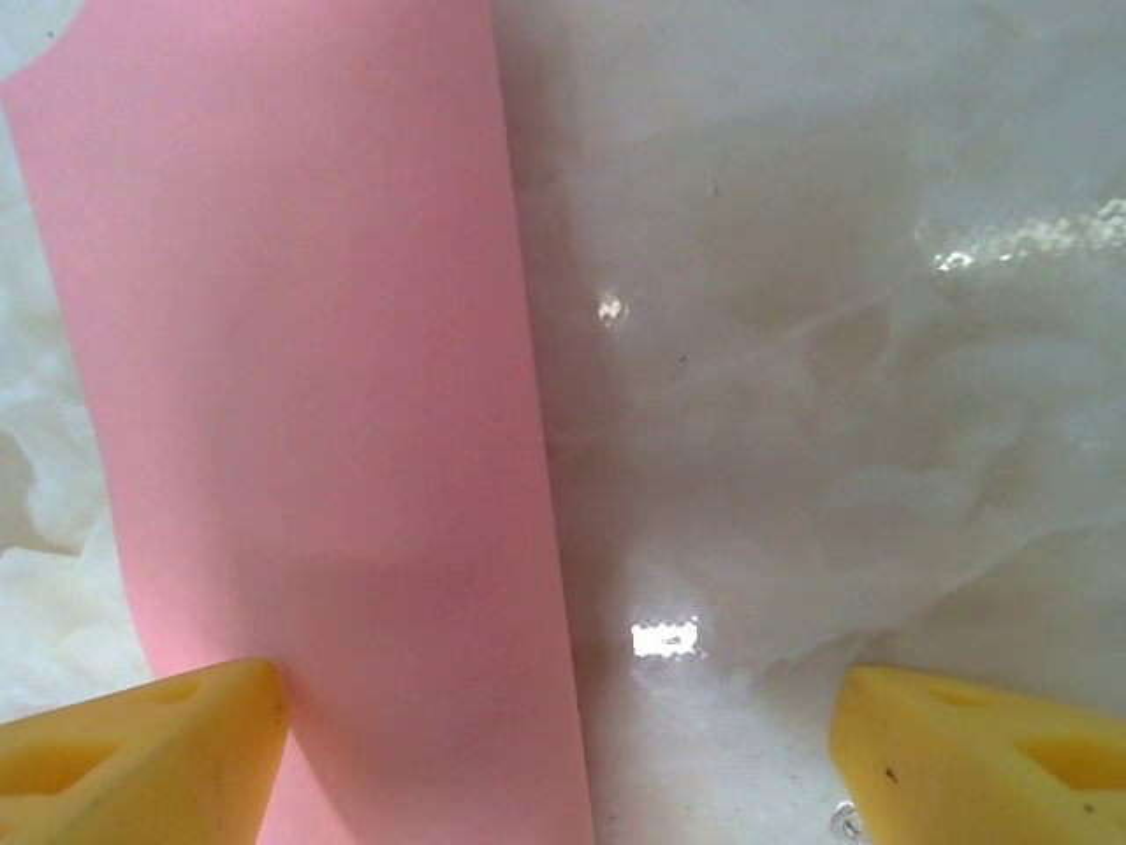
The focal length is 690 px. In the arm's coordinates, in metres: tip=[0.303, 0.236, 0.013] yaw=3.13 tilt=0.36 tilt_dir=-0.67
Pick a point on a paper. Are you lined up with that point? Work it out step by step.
Paper: pixel (301, 405)
Spot straight below the gripper: (569, 688)
Offset right in the picture ≈ -0.034 m
Offset up in the picture ≈ 0.039 m
Picture right, in the arm's axes = (cos(yaw), sin(yaw)) = (cos(3.13), sin(3.13)) = (-1.000, 0.012)
Picture up, in the arm's axes = (-sin(yaw), cos(yaw)) = (-0.012, -1.000)
Move = offset right × picture right + offset up × picture up = -0.034 × (-1.000, 0.012) + 0.039 × (-0.012, -1.000) = (0.034, -0.039) m
Target = tip + move = (0.303, 0.236) + (0.034, -0.039) = (0.337, 0.197) m
Length of the move = √(0.034² + (-0.039)²) = 0.052 m
Lined up (within 0.02 m)? 0.052 ≥ 0.02, so no
